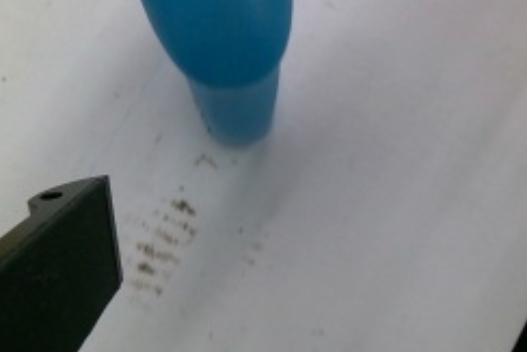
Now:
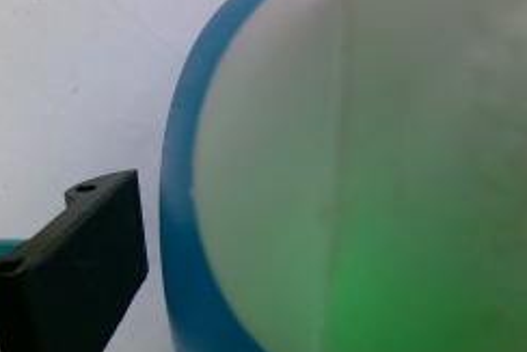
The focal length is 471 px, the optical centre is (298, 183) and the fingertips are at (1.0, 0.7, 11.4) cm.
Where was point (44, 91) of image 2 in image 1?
[26, 7]
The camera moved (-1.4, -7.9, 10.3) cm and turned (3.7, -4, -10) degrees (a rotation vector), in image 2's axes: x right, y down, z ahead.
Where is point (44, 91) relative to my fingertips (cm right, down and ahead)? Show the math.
In image 1: (26, 7)
Lens distortion: small
Corrected for the turn = (26, 7) rotated by (-3.7, 4, 10) degrees = (103, 7)
Shift in y = 7 - 91 = -84 px
Pixels from centre = 7 - 183 = -176 px
Depth = (focal length · move down - pixels from centre · move ahead) / shift = (471 · (-7.9) - (-176) · 10.3) / (-84) = (-3720.9 - (-1812.8)) / (-84) = -1908.1 / (-84) = 22.7 cm
Right of the camera ≈ -12.4 cm
Down from the camera ≈ -4.5 cm
Offset = (right, down, depth) - fingertips = (-12.4, -4.5, 22.7) - (1.0, 0.7, 11.4) = (-13.4, -5.2, 11.3) cm
Between the fingers? no
